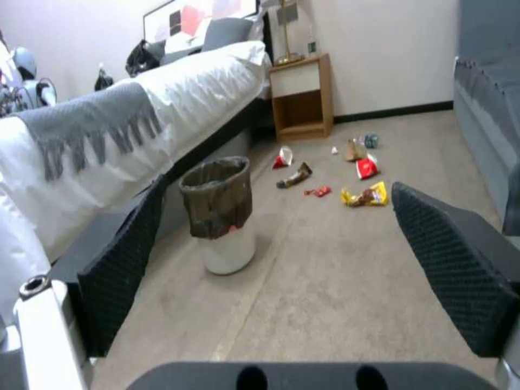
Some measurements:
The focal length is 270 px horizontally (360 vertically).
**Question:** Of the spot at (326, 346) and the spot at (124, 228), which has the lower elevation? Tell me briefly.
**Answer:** The spot at (326, 346) is lower.

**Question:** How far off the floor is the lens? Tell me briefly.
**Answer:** It's 19.5 inches up.

